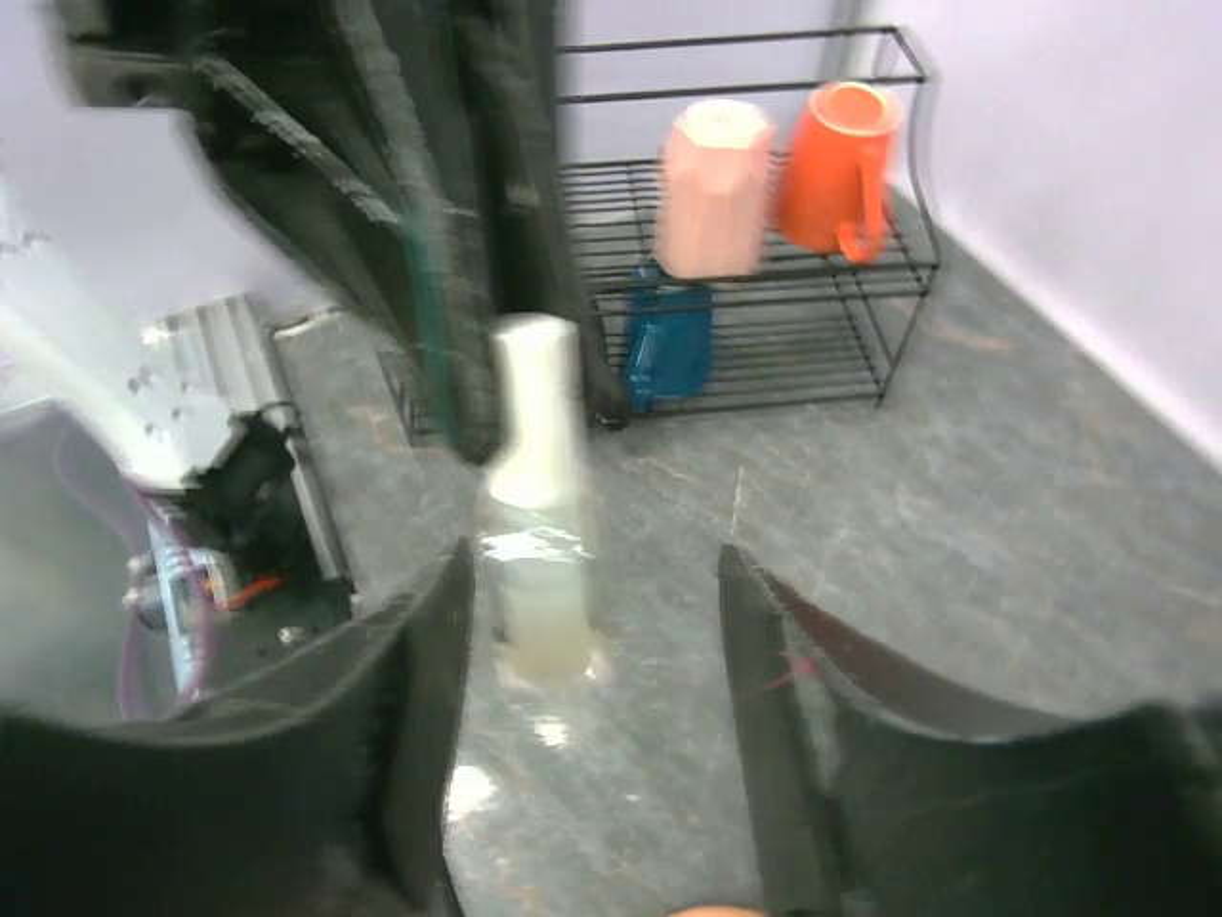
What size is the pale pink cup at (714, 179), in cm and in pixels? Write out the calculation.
True size: about 11.9 cm
Edge pixels: (708, 276), (720, 100)
Apparent size = sqrt((720 - 708)^2 + (276 - 100)^2) = 176 px
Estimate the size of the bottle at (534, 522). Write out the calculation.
True size: about 6.4 cm
Edge pixels: (522, 315), (545, 683)
Apparent size = sqrt((545 - 522)^2 + (683 - 315)^2) = 369 px
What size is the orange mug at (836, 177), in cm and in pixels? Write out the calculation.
True size: about 12.0 cm
Edge pixels: (828, 252), (847, 83)
Apparent size = sqrt((847 - 828)^2 + (252 - 83)^2) = 170 px
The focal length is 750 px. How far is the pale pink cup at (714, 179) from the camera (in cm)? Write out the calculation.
Depth = focal length * true size / apparent size = 750 * 11.9 / 176 = 50.7 cm
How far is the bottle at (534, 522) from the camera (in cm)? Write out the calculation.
Depth = focal length * true size / apparent size = 750 * 6.4 / 369 = 13.0 cm
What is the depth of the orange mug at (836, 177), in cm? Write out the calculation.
Depth = focal length * true size / apparent size = 750 * 12.0 / 170 = 52.9 cm
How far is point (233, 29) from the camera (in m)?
0.120
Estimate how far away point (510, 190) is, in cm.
11.9
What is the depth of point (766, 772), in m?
0.105
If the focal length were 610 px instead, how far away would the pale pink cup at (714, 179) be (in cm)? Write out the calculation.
Depth = focal length * true size / apparent size = 610 * 11.9 / 176 = 41.2 cm
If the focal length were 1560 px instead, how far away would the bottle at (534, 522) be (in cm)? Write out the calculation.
Depth = focal length * true size / apparent size = 1560 * 6.4 / 369 = 27.1 cm
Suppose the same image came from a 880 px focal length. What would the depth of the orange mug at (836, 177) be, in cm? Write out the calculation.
Depth = focal length * true size / apparent size = 880 * 12.0 / 170 = 62.1 cm
